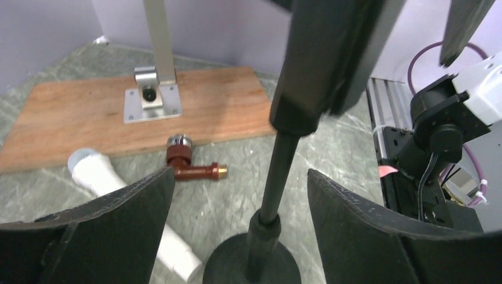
(1) Is the brown wooden board at column 70, row 119 at a distance of less than 30 cm from the tips of the gripper fingers? Write 1 for yes and 0 for no.
Solution: 0
(2) How far left or right of the fingertips is the white microphone at column 89, row 165, in cm?
Solution: 20.3 cm left.
(3) How far away does the white microphone at column 89, row 165 sit from the point where this was shot, in cm?
Solution: 32.8 cm.
